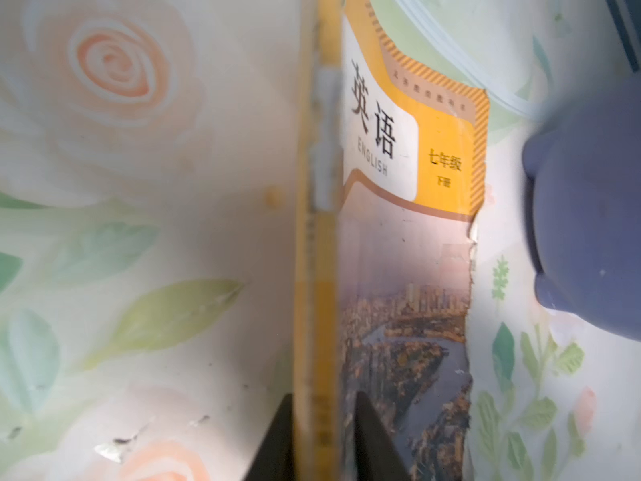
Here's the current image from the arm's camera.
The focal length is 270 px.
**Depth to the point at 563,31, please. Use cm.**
Close to 29.9 centimetres.

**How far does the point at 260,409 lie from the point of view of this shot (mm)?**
The depth is 139 millimetres.

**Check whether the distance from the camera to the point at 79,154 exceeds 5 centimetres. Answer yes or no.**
yes

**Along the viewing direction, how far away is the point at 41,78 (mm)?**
It's about 107 millimetres away.

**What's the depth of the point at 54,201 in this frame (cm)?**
Roughly 10.7 centimetres.

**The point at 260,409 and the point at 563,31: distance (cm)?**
About 44.2 centimetres, straight-line.

